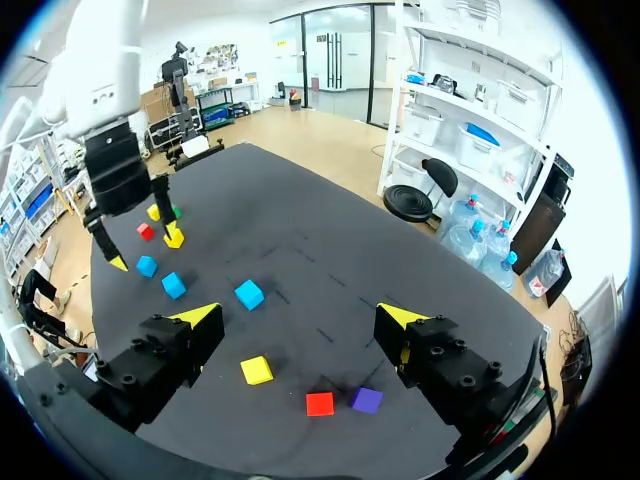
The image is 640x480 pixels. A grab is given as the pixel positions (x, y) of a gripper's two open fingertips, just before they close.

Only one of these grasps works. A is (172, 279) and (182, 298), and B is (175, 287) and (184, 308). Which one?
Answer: A

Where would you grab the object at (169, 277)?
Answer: [[169, 301], [184, 276]]

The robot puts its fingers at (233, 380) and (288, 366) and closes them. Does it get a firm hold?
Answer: Yes

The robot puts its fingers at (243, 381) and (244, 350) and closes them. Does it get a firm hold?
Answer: No

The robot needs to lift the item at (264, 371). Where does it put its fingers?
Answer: [[241, 378], [278, 365]]

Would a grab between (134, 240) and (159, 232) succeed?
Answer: Yes

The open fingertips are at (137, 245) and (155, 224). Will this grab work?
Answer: Yes

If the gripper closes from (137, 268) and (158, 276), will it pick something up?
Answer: Yes

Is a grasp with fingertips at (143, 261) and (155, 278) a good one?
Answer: Yes

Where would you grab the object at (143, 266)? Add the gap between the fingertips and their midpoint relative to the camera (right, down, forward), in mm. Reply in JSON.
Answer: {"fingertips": [[140, 279], [159, 260]], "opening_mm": 61, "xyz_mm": [-318, 75, 342]}

